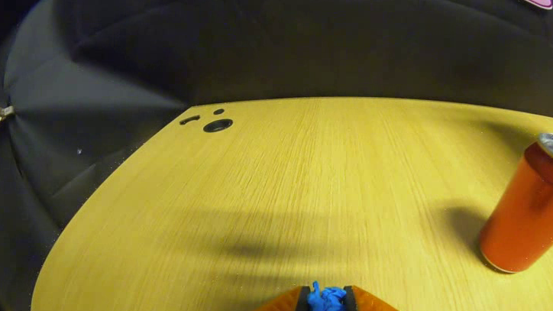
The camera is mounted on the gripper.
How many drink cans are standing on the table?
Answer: Just one
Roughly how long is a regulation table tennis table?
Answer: A regulation table tennis table is 2.74 metres (9 feet) long.
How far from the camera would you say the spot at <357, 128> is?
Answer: 35.4 cm
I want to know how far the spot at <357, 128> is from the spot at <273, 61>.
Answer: 20.9 cm
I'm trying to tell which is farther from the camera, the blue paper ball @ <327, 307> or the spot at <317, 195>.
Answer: The spot at <317, 195>
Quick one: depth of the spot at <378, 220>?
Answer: 19.4 cm
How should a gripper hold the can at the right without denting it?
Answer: Gently, around its sides
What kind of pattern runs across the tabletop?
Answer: Wood grain
